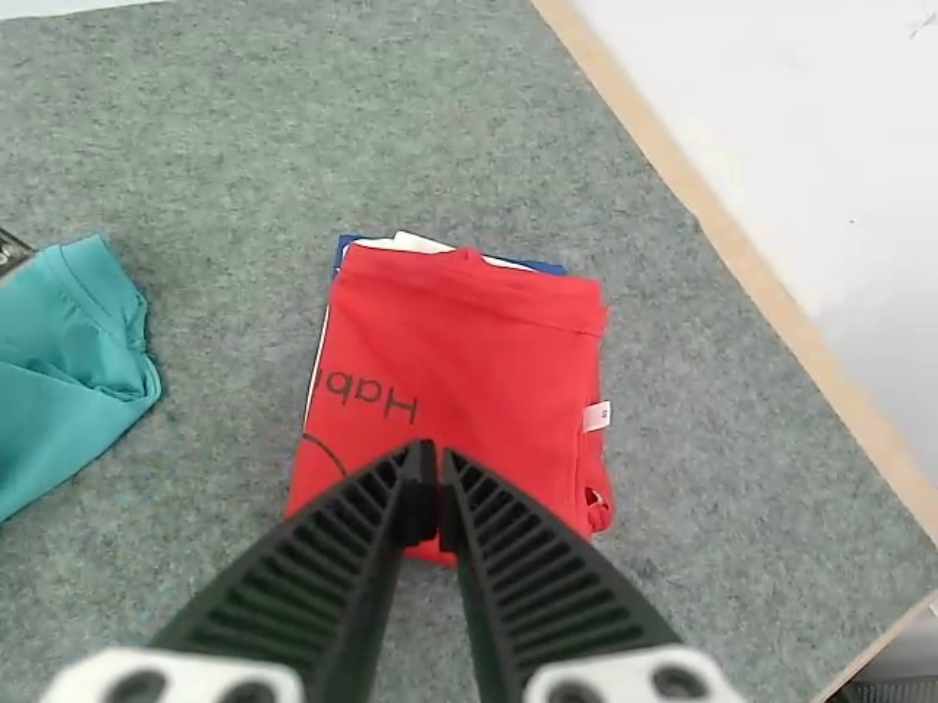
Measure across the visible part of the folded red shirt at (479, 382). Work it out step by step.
True size ≈ 15.4 cm
Edges: (313, 369), (600, 393)
Size in pixels = √((600 − 313)² + (393 − 369)²) = 288 px
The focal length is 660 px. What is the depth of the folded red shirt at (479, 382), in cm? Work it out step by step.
Depth = focal length × true size ÷ size in pixels = 660 × 15.4 ÷ 288 = 35.3 cm
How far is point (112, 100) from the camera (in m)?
0.424
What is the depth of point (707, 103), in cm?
52.9
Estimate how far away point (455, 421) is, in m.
0.341
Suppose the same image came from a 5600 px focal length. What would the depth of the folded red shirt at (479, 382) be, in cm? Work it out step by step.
Depth = focal length × true size ÷ size in pixels = 5600 × 15.4 ÷ 288 = 299.4 cm
